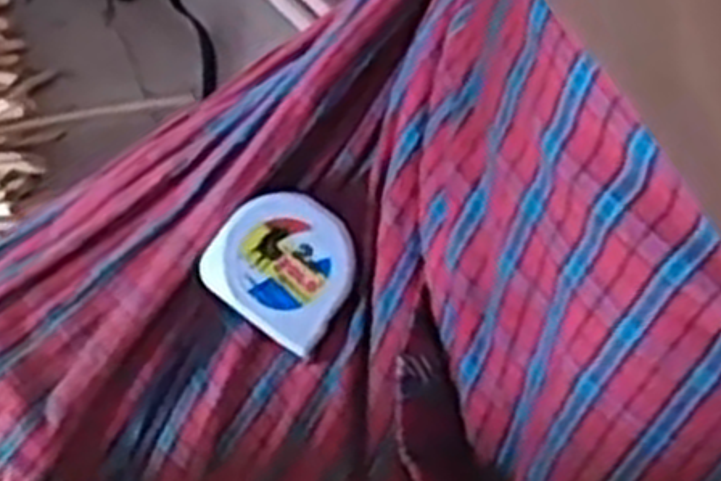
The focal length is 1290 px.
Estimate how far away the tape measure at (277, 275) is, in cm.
48.5
